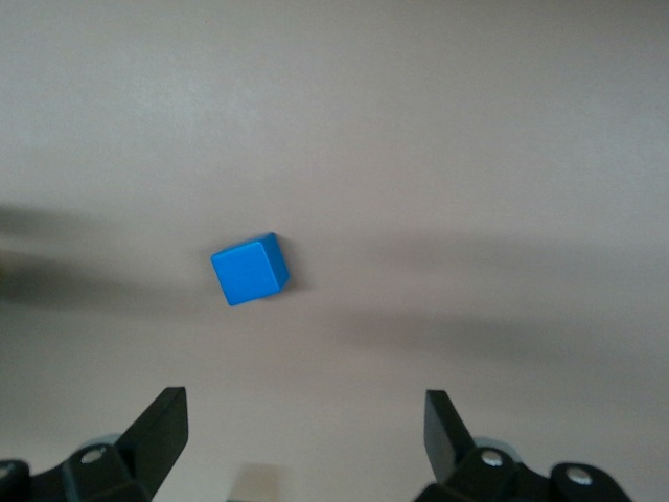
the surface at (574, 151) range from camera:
36.4 centimeters.
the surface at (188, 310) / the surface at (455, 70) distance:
34.6 centimeters.
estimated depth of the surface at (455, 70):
35.7 centimeters.
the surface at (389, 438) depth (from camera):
43.5 centimeters.
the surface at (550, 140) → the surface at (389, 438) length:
33.9 centimeters.
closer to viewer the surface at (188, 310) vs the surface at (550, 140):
The surface at (550, 140).
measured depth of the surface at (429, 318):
40.5 centimeters.
